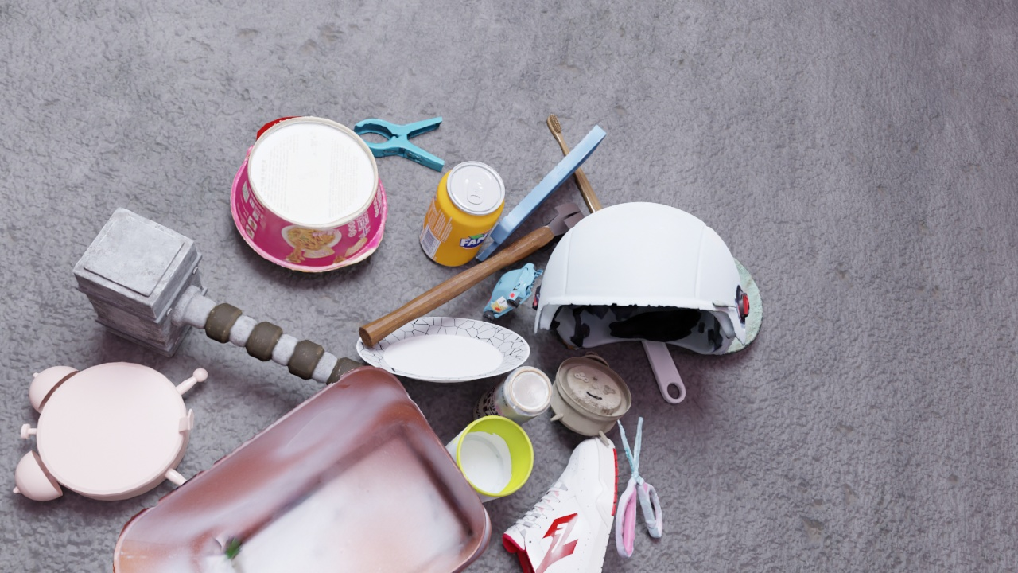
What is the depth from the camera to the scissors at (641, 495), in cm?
83.5
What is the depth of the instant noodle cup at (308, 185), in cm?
82.2
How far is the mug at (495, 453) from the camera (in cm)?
79.5
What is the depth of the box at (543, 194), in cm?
93.0
